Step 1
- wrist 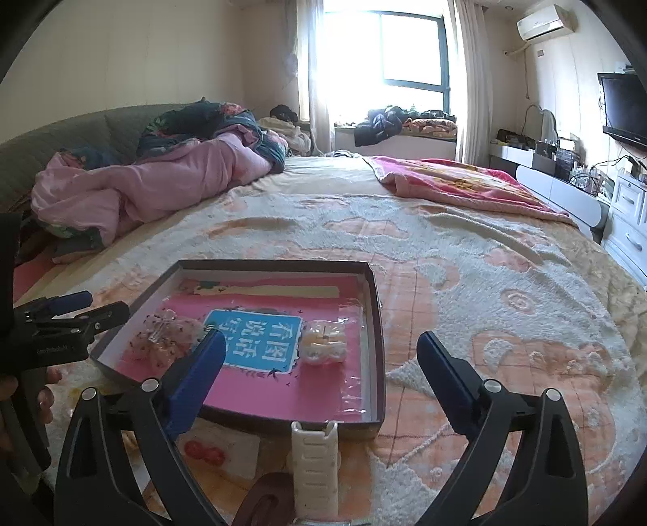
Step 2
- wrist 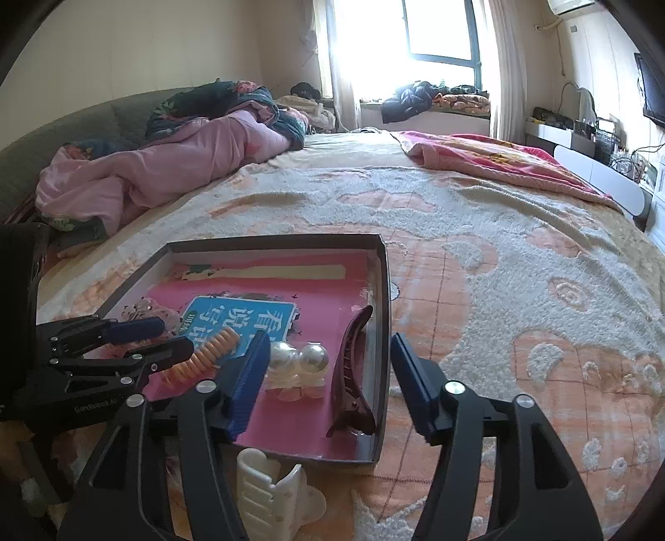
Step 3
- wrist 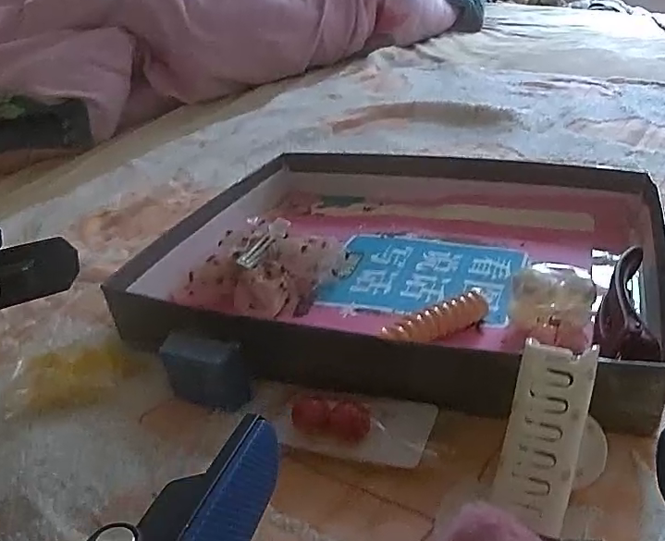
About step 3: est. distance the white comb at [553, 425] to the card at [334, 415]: 8.8cm.
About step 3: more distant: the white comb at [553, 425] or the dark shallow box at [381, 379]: The dark shallow box.
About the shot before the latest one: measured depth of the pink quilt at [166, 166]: 59.3cm.
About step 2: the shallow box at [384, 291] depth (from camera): 20.3cm.
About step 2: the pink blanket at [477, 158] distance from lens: 59.0cm.
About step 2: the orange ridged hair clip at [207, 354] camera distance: 16.6cm.
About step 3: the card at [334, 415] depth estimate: 22.7cm.
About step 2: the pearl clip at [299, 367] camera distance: 14.5cm.
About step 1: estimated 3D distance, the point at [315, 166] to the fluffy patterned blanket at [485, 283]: 114.7cm.
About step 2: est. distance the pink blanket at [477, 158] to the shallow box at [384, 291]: 64.4cm.
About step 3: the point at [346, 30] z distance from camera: 92.6cm.
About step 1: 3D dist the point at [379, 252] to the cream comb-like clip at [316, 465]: 36.1cm.
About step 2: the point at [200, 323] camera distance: 22.3cm.
